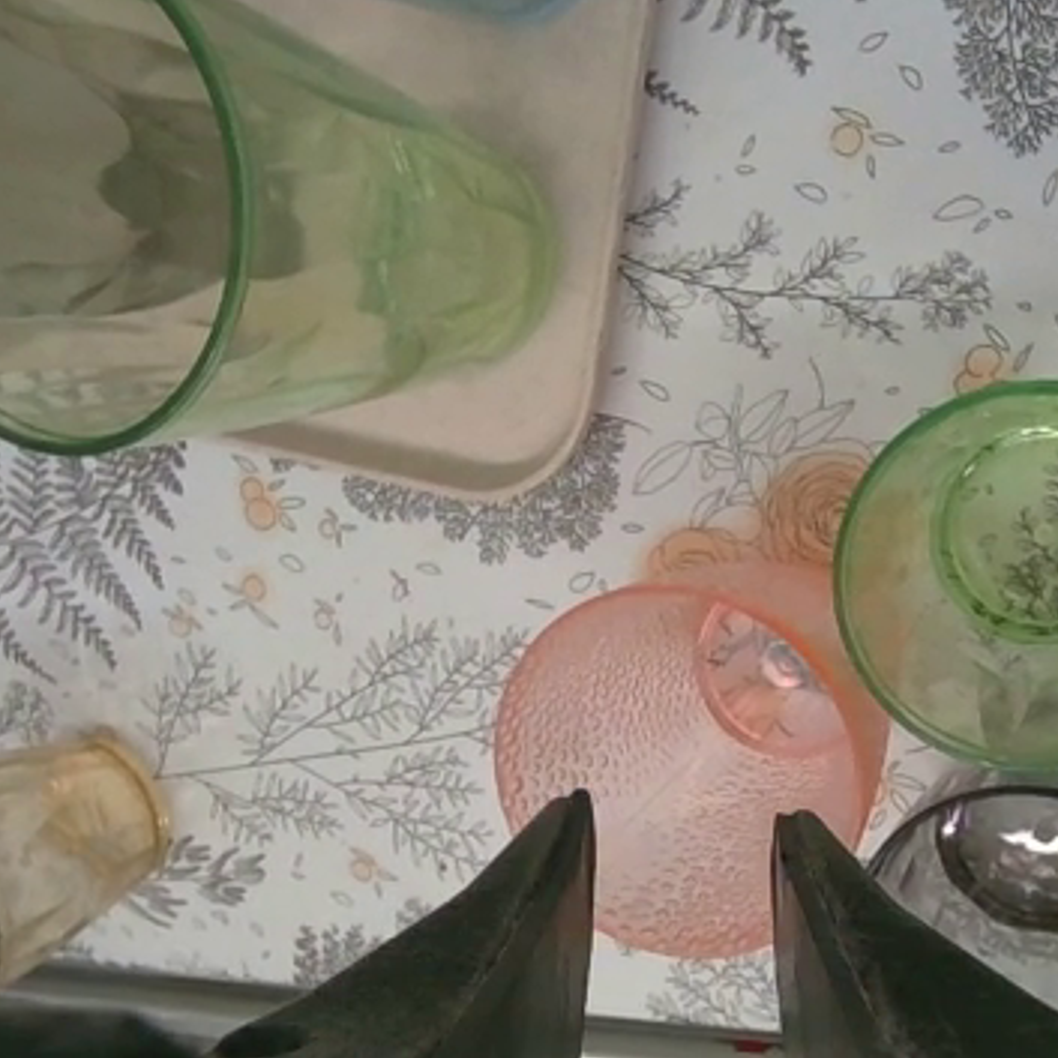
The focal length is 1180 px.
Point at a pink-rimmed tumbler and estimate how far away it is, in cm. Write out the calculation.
Location: (693, 699)
Opposite edges: (624, 590), (767, 943)
Apparent span = √((767 - 624)² + (943 - 590)²) = 381 px
True span ≈ 7.6 cm
Distance = focal length × true span / apparent span = 1180 × 7.6 / 381 = 23.5 cm
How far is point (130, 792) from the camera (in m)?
0.40
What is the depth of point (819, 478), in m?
0.30
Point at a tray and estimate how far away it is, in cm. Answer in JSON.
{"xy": [546, 88], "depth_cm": 29.8}
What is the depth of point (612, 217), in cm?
29.8
